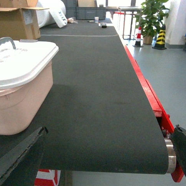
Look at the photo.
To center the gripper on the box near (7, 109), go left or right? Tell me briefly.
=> Left.
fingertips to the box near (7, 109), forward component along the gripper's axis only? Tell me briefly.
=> 0.189 m in the pointing direction.
